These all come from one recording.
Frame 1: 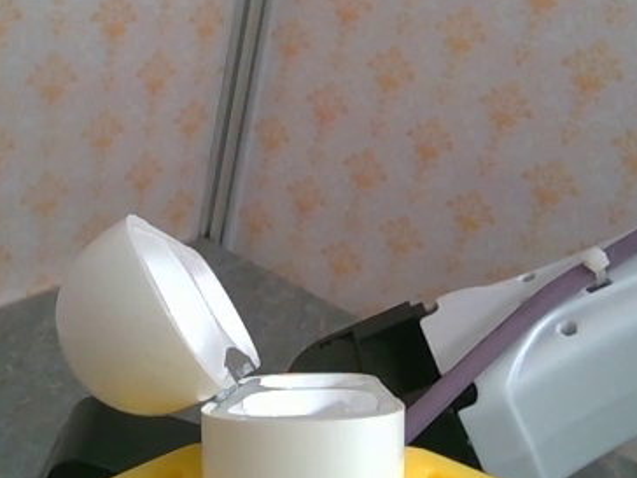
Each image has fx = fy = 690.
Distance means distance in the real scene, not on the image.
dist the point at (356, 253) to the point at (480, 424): 67.2 cm
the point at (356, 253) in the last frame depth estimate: 88.1 cm
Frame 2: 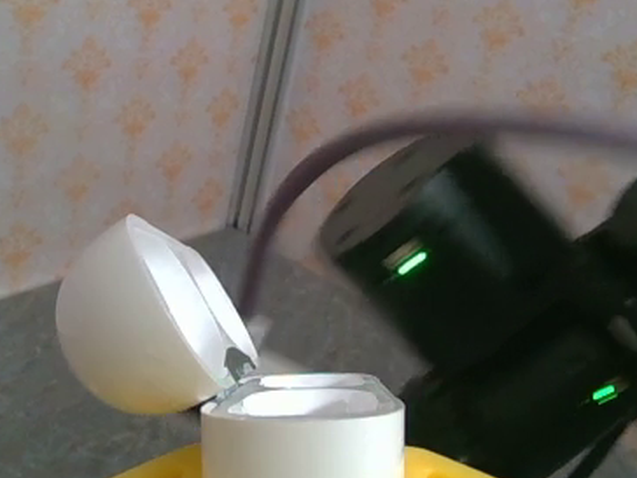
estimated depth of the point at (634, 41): 66.6 cm
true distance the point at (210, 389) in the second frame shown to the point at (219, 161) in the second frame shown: 86.1 cm
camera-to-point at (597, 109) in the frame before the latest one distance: 69.1 cm
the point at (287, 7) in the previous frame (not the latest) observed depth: 84.9 cm
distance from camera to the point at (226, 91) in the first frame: 89.4 cm
